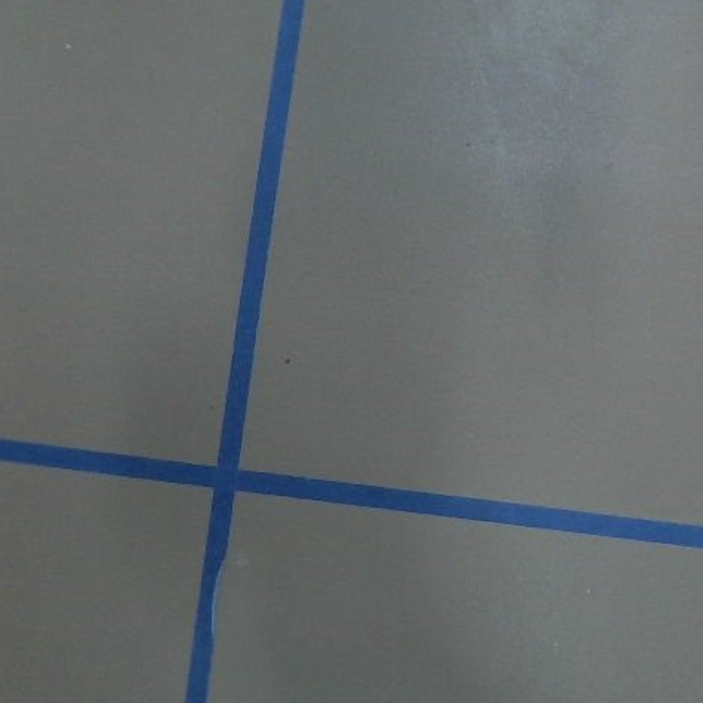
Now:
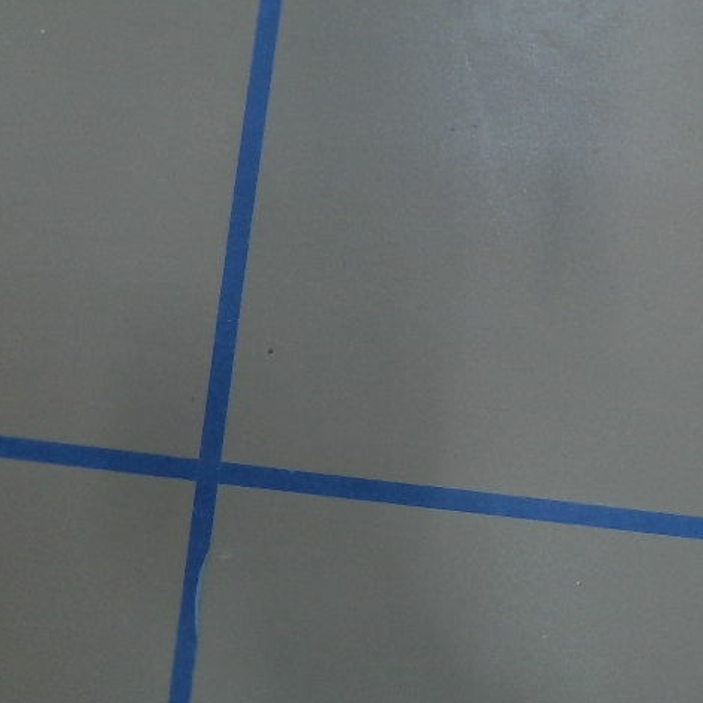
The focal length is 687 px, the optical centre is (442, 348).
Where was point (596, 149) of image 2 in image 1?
[609, 165]
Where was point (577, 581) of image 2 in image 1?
[588, 590]
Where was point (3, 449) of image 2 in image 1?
[24, 454]
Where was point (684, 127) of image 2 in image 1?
[695, 143]
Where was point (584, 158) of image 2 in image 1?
[597, 173]
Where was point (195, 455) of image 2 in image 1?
[214, 462]
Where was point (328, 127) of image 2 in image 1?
[346, 141]
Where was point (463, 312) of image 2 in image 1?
[478, 323]
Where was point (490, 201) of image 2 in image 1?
[505, 215]
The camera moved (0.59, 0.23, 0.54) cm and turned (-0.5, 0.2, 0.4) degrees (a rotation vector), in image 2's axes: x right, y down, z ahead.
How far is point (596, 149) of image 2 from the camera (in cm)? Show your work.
Same point in image 1: (609, 165)
Lens distortion: small
Without the rotation = (609, 165) rotated by (0.5, -0.2, -0.4) degrees = (606, 158)
Disparity in x = 606 − 596 = 10 px
Pixels from centre = 606 − 442 = 164 px
Depth = (focal length × move right − pixels from centre × move ahead) / disparity = (687 × 0.59 − 164 × 0.54) / 10 = (405.33 − 88.56) / 10 = 316.77 / 10 = 31.7 cm
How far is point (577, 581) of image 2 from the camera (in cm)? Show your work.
Same point in image 1: (588, 590)
Lens distortion: small
Without the rotation = (588, 590) rotated by (0.5, -0.2, -0.4) degrees = (587, 582)
Disparity in x = 587 − 577 = 10 px
Pixels from centre = 587 − 442 = 145 px
Depth = (focal length × move right − pixels from centre × move ahead) / disparity = (687 × 0.59 − 145 × 0.54) / 10 = (405.33 − 78.3) / 10 = 327.03 / 10 = 32.7 cm
